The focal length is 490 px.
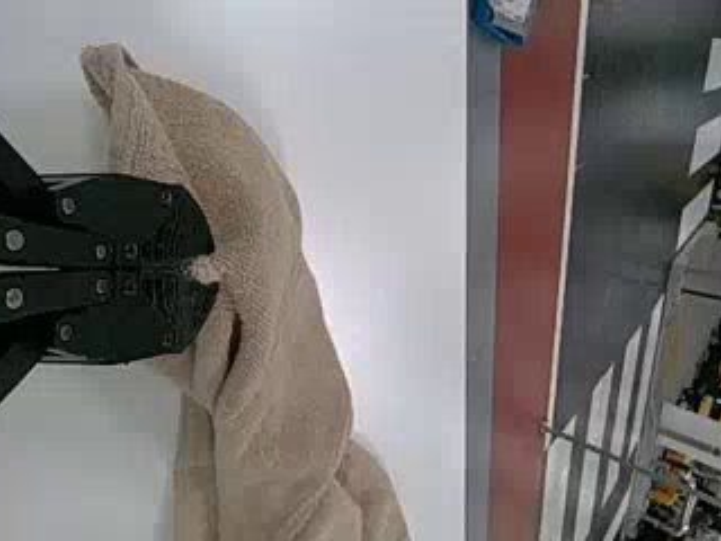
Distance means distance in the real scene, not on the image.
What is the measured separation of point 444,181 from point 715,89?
6.903 metres

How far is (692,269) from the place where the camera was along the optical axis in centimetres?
661.2

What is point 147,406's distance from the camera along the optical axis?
31.6 centimetres

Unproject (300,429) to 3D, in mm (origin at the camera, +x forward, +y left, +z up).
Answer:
(374, 45, -121)

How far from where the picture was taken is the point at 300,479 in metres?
0.380

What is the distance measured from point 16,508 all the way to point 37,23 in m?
0.254

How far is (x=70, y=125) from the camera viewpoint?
0.254 metres

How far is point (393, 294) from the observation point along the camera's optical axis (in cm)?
47.8

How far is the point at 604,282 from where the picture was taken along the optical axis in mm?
3847

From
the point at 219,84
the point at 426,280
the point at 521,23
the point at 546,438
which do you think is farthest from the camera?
the point at 546,438

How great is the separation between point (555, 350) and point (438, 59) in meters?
3.165

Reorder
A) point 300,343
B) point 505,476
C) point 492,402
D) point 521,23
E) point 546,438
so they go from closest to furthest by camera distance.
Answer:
point 300,343 < point 521,23 < point 492,402 < point 505,476 < point 546,438

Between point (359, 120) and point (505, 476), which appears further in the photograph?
point (505, 476)

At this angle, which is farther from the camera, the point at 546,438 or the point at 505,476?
the point at 546,438

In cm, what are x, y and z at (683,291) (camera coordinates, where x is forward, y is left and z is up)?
(626.2, -428.6, -28.3)

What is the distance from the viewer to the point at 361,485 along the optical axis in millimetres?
473

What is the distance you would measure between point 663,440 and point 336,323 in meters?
8.009

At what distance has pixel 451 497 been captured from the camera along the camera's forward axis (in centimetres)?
66.7

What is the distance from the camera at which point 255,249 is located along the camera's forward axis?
290mm

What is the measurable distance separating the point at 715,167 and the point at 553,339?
18.064 feet

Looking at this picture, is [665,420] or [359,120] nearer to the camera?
[359,120]

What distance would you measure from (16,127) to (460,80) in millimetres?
382

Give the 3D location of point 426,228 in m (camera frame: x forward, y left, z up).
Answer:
(0.494, -0.068, 0.042)
